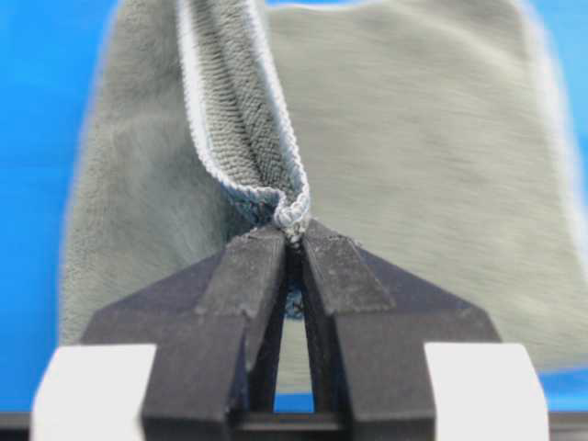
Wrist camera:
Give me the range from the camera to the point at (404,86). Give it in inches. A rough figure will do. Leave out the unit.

11

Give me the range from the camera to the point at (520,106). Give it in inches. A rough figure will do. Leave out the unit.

11

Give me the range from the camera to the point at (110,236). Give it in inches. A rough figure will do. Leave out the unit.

10

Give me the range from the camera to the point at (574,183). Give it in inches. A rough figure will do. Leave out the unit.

10

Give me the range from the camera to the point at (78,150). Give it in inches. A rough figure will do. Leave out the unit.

11

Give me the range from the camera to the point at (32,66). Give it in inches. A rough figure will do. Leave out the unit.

12

